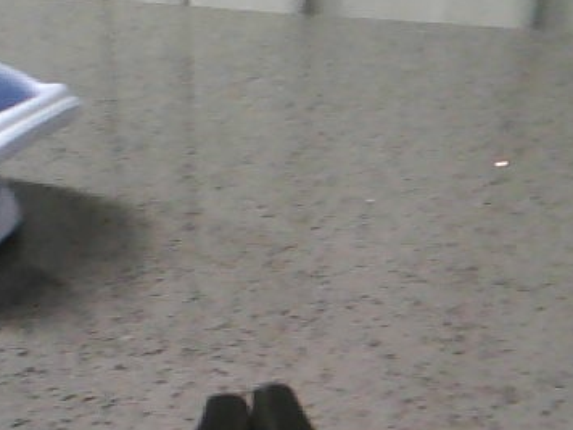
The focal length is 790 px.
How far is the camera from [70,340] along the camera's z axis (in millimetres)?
291

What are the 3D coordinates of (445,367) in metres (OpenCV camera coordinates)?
(0.056, 0.054, 0.278)

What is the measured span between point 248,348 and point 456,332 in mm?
77

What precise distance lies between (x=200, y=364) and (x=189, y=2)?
41.5cm

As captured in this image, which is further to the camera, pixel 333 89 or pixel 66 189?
pixel 333 89

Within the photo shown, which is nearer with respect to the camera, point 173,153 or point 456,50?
point 173,153

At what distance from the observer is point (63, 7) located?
62.6 centimetres

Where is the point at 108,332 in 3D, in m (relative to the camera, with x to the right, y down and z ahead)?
(-0.067, 0.045, 0.295)

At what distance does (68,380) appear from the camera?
273mm

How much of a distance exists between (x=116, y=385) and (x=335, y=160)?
18.4 cm

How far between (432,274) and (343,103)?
0.171 meters

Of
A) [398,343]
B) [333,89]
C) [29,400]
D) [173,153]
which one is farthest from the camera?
[333,89]

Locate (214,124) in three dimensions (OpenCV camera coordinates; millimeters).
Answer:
(-41, -51, 446)

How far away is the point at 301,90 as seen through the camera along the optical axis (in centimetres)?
48.5

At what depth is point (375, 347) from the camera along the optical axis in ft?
0.946

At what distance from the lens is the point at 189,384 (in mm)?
272

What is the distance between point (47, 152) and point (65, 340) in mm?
160

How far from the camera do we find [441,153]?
412 mm

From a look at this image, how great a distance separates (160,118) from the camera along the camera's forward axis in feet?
1.494

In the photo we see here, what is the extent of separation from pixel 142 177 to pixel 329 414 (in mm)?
182

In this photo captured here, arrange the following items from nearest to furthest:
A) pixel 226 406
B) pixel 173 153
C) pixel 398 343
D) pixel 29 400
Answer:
pixel 226 406, pixel 29 400, pixel 398 343, pixel 173 153

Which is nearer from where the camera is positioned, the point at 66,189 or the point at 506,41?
the point at 66,189

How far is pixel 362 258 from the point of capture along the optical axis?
33.6 centimetres
